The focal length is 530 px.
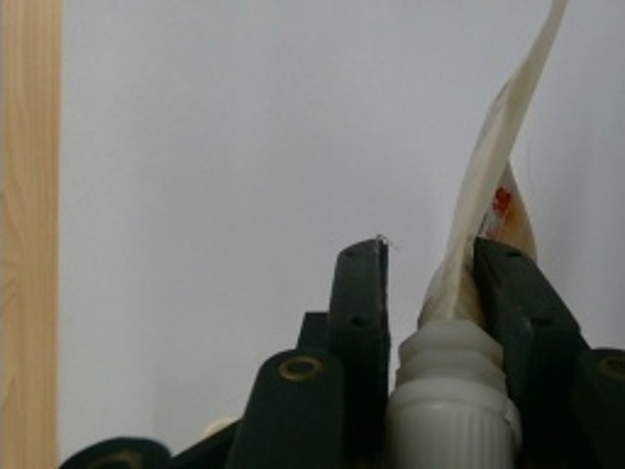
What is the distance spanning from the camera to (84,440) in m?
0.411

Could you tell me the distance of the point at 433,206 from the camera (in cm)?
30.7

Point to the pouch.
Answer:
[504,145]

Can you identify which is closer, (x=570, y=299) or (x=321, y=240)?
(x=570, y=299)

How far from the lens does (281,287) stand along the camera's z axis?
346 millimetres

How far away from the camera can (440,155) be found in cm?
30.6

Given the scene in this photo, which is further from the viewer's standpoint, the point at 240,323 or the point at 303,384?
the point at 240,323

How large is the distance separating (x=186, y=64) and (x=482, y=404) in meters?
0.351

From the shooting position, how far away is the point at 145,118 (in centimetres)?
38.9

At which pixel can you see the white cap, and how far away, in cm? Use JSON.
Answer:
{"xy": [447, 414], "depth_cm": 7.1}

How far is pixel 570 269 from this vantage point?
276 mm

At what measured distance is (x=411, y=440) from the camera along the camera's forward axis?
70 mm

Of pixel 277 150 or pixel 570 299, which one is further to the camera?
pixel 277 150

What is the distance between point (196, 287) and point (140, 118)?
12.6cm

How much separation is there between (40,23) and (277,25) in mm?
215

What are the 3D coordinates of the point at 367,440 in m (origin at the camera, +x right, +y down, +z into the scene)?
(0.008, 0.031, 0.077)

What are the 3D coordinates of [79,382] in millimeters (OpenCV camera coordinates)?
(-172, 111, 413)

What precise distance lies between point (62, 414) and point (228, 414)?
0.145 m

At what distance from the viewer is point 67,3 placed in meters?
0.417
